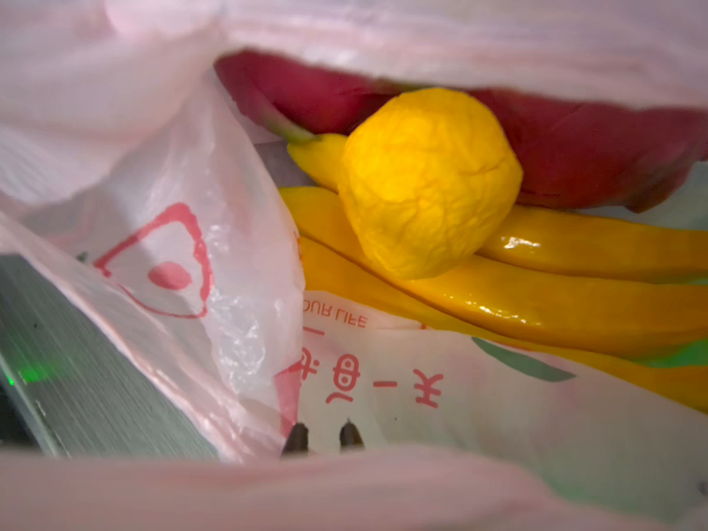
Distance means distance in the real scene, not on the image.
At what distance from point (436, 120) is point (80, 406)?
272 millimetres

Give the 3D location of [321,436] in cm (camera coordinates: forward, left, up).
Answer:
(12.0, 1.4, -6.6)

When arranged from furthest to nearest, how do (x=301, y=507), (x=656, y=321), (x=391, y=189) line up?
1. (x=656, y=321)
2. (x=391, y=189)
3. (x=301, y=507)

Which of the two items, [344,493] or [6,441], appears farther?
[6,441]

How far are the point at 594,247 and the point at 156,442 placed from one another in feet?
0.872

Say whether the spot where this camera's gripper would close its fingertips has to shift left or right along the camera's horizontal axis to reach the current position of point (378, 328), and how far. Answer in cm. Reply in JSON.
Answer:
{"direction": "right", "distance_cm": 2.1}

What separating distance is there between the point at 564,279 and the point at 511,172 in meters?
0.073

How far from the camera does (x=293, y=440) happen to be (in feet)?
0.269

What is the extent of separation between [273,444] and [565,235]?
144mm

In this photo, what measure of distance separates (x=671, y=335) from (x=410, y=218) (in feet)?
0.380

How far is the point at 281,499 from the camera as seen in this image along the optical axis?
6.5cm

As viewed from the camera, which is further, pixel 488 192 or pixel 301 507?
pixel 488 192

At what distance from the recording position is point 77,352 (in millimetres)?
195

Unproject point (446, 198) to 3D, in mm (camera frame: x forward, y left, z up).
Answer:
(87, -25, 18)

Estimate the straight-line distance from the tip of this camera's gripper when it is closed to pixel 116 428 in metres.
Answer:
0.186

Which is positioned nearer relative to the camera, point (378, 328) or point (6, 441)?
point (378, 328)

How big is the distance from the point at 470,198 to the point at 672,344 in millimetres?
109

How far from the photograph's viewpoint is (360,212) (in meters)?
0.101

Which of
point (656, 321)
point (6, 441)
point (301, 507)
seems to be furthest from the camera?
point (6, 441)

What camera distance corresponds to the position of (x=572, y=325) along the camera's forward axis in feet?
0.444

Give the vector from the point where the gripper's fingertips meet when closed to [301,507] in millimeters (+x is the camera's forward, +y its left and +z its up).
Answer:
(-25, 2, -2)

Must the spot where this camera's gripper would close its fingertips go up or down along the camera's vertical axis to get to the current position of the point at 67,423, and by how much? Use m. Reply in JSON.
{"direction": "down", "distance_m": 0.052}

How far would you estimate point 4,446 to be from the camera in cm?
17.8

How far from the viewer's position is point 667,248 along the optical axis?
13.4 cm

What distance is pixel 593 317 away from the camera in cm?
13.4

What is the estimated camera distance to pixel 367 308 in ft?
0.492

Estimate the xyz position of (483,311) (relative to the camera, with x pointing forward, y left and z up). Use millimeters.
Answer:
(141, -58, -20)
